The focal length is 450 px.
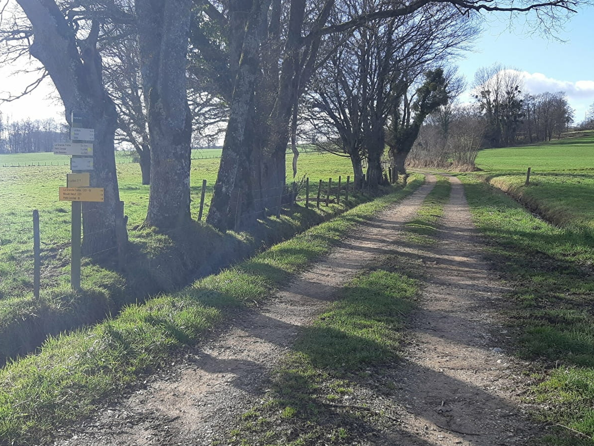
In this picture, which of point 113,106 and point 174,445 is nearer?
point 174,445

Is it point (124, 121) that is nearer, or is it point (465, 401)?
point (465, 401)

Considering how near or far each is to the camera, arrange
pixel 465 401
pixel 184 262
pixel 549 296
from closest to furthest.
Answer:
1. pixel 465 401
2. pixel 549 296
3. pixel 184 262

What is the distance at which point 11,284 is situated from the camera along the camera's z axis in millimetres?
8076

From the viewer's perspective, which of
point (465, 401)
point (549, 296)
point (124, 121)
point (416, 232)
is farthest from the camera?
point (124, 121)

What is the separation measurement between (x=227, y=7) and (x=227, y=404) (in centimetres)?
1439

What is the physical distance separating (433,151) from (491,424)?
242 ft

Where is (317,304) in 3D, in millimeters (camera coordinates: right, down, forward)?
(315, 1255, 6931)

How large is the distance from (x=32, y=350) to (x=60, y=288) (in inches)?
57.3

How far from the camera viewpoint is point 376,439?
350 centimetres

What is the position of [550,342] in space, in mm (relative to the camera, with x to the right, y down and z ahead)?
(2915, 1372, 5245)

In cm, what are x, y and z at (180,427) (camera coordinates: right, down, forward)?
(-96, 168, 367)

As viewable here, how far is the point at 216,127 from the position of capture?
26.2 metres

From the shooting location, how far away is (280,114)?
16.0m

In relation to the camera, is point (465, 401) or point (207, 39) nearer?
point (465, 401)

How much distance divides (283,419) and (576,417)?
241cm

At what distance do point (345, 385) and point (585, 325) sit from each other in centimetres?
350

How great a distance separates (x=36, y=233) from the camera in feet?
23.5

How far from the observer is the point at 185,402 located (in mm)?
4059

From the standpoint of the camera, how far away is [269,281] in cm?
793

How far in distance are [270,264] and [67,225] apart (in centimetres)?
861

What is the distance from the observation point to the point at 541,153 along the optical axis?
76988 millimetres

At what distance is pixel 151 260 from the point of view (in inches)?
369
